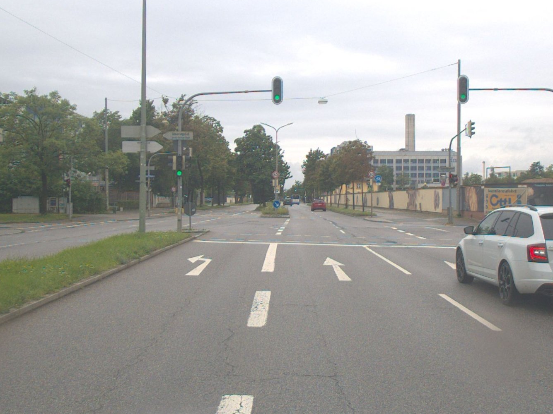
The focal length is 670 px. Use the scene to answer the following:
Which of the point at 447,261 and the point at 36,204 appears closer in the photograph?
the point at 447,261

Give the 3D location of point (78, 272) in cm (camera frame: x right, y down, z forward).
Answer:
(-343, 108, 1156)

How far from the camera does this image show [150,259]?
53.5ft

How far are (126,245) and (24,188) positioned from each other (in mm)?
54756

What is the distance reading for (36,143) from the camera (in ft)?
185

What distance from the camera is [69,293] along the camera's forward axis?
10224 mm

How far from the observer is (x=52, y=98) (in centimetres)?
5602

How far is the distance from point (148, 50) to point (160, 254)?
251 inches

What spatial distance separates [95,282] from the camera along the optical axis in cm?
1166

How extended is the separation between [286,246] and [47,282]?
1231 cm

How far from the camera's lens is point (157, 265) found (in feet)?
48.9

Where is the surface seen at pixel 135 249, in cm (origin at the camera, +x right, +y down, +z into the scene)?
(-333, 95, 1585)

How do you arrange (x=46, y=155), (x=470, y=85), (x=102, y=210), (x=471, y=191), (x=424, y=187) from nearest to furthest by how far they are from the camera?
1. (x=470, y=85)
2. (x=471, y=191)
3. (x=46, y=155)
4. (x=424, y=187)
5. (x=102, y=210)

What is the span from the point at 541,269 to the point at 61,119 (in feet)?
171

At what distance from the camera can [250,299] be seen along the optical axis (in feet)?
33.2

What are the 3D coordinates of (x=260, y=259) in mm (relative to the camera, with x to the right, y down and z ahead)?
(-413, 1275, 16904)

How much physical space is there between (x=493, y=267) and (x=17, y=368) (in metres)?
7.65

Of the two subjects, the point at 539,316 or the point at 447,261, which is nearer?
the point at 539,316

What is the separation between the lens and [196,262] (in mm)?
16106

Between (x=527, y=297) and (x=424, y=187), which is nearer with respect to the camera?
(x=527, y=297)

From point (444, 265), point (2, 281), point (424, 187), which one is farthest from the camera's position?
point (424, 187)

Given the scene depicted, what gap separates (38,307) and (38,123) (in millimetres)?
54751

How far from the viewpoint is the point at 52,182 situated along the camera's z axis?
6246cm
